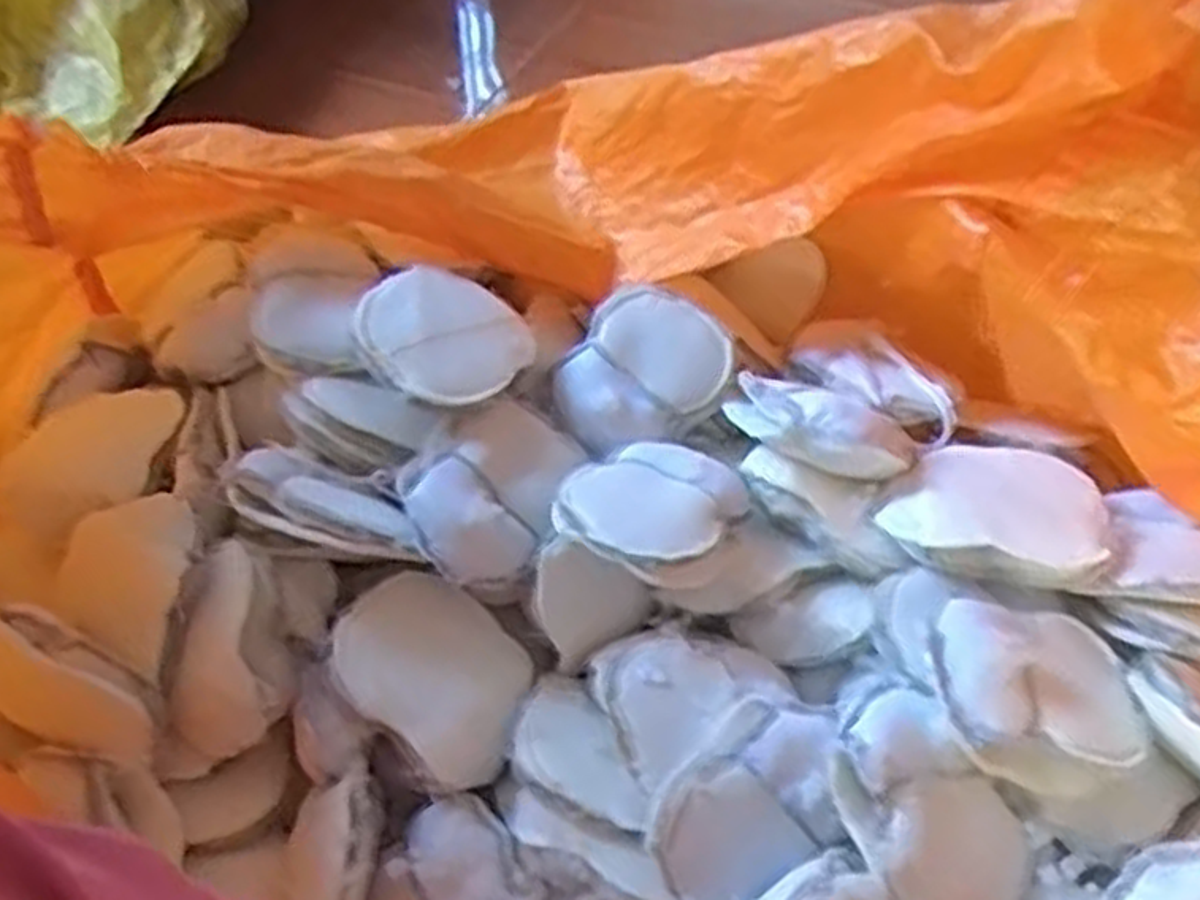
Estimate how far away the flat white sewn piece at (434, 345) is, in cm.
98.5
